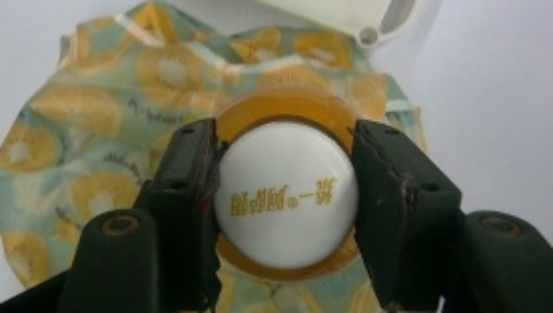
closer: the spot at pixel column 192, row 302 or the spot at pixel column 316, row 120	The spot at pixel column 192, row 302.
the spot at pixel column 106, row 44 behind the spot at pixel column 434, row 290 (depth)	20.2 cm.
the spot at pixel column 186, row 102 depth from viewpoint	27.2 cm.
